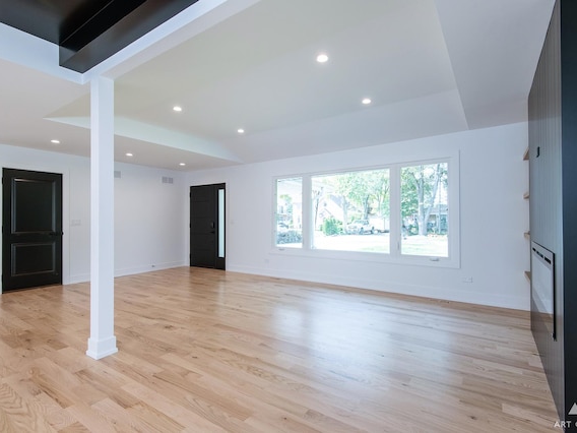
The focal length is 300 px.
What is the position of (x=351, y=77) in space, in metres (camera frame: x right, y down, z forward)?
(0.72, -1.55, 3.31)

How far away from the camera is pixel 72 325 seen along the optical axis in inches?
144

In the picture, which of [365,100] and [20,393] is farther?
[365,100]

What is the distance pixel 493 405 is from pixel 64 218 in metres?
7.27

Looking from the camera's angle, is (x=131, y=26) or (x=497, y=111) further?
(x=497, y=111)

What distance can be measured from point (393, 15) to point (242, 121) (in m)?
3.11

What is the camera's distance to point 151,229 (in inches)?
300

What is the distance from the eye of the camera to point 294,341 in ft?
10.1

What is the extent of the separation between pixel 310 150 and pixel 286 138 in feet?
1.95

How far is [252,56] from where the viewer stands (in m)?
2.64

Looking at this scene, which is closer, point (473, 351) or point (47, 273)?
point (473, 351)

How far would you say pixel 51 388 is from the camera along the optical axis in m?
2.29

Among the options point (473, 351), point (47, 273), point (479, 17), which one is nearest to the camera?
point (479, 17)

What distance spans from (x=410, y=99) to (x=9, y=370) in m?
5.01

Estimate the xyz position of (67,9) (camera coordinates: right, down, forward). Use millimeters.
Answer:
(-1685, -1584, 2373)

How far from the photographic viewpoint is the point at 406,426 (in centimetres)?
176

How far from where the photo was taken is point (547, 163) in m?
2.09

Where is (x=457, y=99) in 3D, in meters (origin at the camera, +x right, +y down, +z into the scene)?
(2.16, -1.49, 3.69)

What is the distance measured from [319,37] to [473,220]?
3.51 m

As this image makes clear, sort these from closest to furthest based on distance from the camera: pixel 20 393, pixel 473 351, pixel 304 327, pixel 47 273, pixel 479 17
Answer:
1. pixel 479 17
2. pixel 20 393
3. pixel 473 351
4. pixel 304 327
5. pixel 47 273

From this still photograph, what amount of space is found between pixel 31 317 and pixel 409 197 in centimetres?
568

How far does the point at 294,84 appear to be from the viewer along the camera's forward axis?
3540 millimetres

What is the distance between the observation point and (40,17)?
248cm
